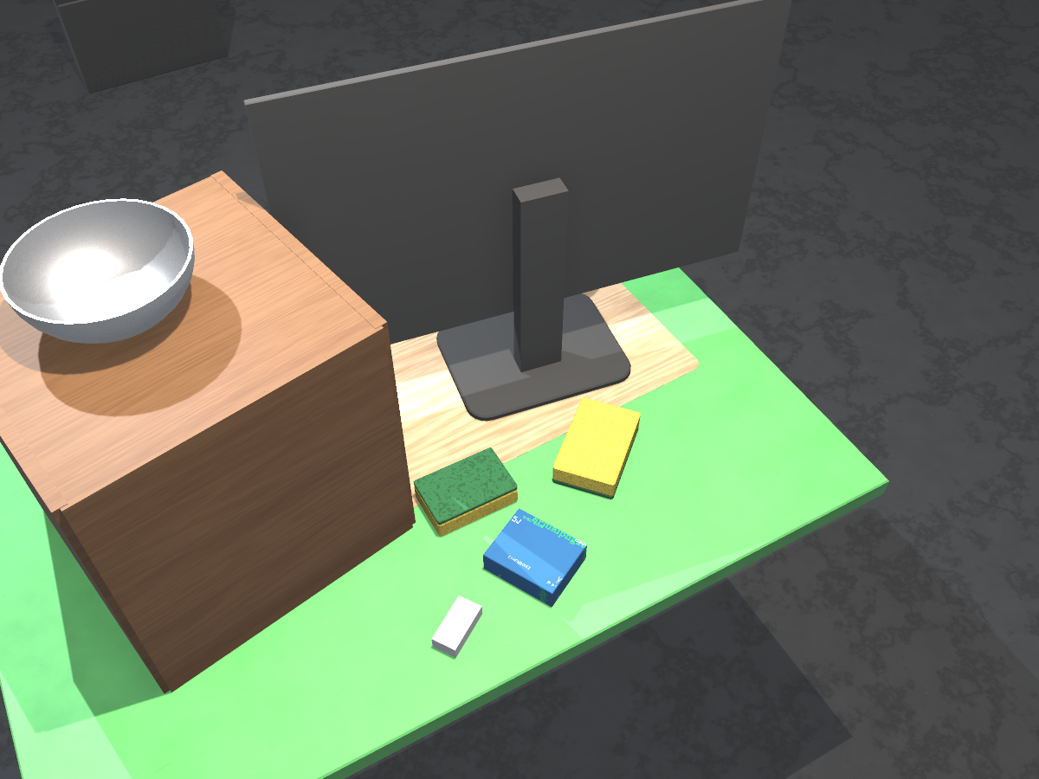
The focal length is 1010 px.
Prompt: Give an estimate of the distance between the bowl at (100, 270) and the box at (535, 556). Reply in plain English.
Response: The vector from the bowl at (100, 270) to the box at (535, 556) has a length of 51.8 cm.

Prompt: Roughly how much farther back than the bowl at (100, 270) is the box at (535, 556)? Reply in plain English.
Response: The front-to-back separation from the bowl at (100, 270) back to the box at (535, 556) is 14.4 cm.

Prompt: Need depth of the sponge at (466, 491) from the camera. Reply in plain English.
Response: From the look of it, the sponge at (466, 491) is 112.9 cm from the camera.

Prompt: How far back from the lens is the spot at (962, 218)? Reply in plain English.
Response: The z-distance from the camera to the spot at (962, 218) is 289.5 cm.

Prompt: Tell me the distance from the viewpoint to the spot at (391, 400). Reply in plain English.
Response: Along the camera's viewing axis, the spot at (391, 400) is 96.4 cm out.

